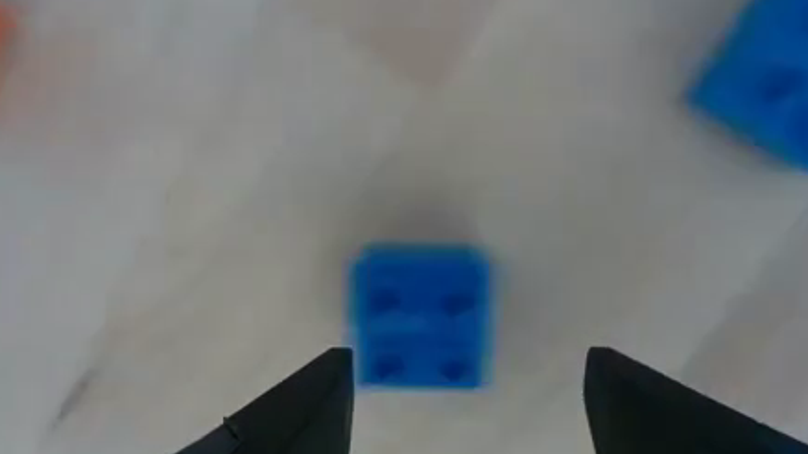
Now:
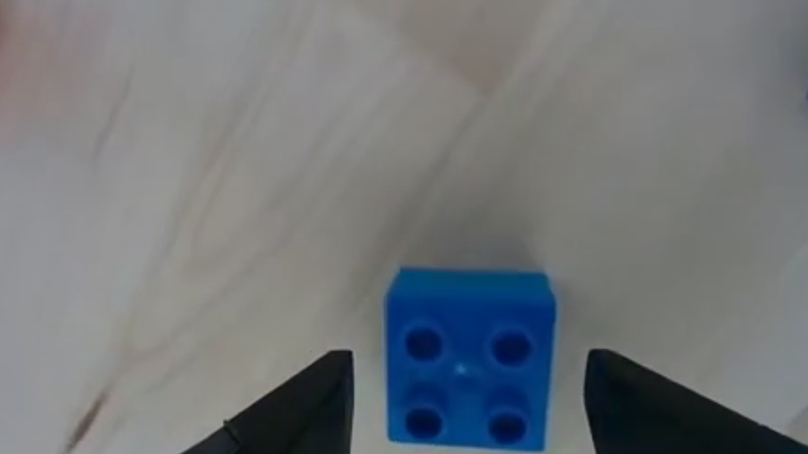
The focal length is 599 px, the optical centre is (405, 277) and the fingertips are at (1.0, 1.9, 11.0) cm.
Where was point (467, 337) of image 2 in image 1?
[421, 298]
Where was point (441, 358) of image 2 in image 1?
[397, 311]
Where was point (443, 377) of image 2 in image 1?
[399, 328]
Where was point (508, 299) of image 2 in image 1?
[453, 266]
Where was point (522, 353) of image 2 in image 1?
[466, 310]
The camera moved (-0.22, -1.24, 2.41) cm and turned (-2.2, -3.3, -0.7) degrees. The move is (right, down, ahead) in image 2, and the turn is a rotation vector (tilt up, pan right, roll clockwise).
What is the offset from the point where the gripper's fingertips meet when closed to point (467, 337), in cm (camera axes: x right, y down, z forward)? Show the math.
In image 1: (421, 298)
Lens distortion: small
Without the rotation = (421, 298) rotated by (2.2, 3.3, 0.7) degrees = (455, 275)
Parallax in y = 275 - 337 = -62 px
Pixels from centre = 275 - 277 = -2 px
Depth = (focal length * move down - pixels from centre * move ahead) / parallax = (599 * (-1.24) - (-2) * 2.41) / (-62) = (-742.76 - (-4.82)) / (-62) = -737.94 / (-62) = 11.9 cm
Right of the camera = (x - centre x) * depth / focal length = (467 - 405) * 11.9 / 599 = 1.2 cm
Down from the camera = (y - centre y) * depth / focal length = (337 - 277) * 11.9 / 599 = 1.2 cm
From the fingertips = (right, down, depth) - fingertips = (1.2, 1.2, 11.9) - (1.0, 1.9, 11.0) = (0.2, -0.7, 0.9) cm
Would the fingertips close on that exact spot? maybe
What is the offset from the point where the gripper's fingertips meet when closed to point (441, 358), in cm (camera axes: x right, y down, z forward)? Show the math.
In image 1: (397, 311)
Lens distortion: small
Without the rotation = (397, 311) rotated by (2.2, 3.3, 0.7) degrees = (431, 288)
Parallax in y = 288 - 358 = -70 px
Pixels from centre = 288 - 277 = 11 px
Depth = (focal length * move down - pixels from centre * move ahead) / parallax = (599 * (-1.24) - 11 * 2.41) / (-70) = (-742.76 - 26.51) / (-70) = -769.27 / (-70) = 11.0 cm
Right of the camera = (x - centre x) * depth / focal length = (441 - 405) * 11.0 / 599 = 0.7 cm
Down from the camera = (y - centre y) * depth / focal length = (358 - 277) * 11.0 / 599 = 1.5 cm
From the fingertips = (right, down, depth) - fingertips = (0.7, 1.5, 11.0) - (1.0, 1.9, 11.0) = (-0.3, -0.4, 0.0) cm
Would the fingertips close on that exact spot? yes
